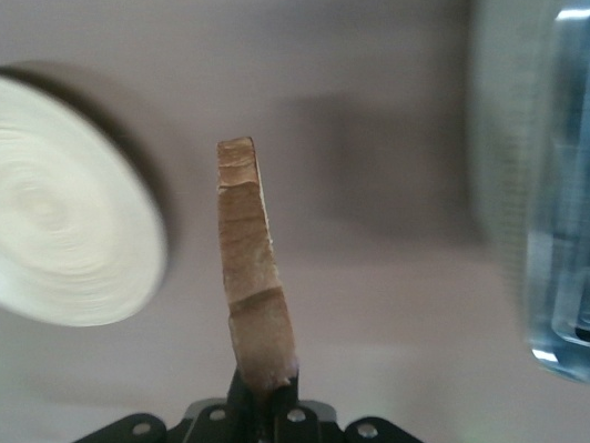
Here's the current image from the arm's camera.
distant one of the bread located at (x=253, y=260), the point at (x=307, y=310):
point at (x=307, y=310)
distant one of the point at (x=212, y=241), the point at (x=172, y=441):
point at (x=212, y=241)
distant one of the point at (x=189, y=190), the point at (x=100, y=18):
point at (x=189, y=190)
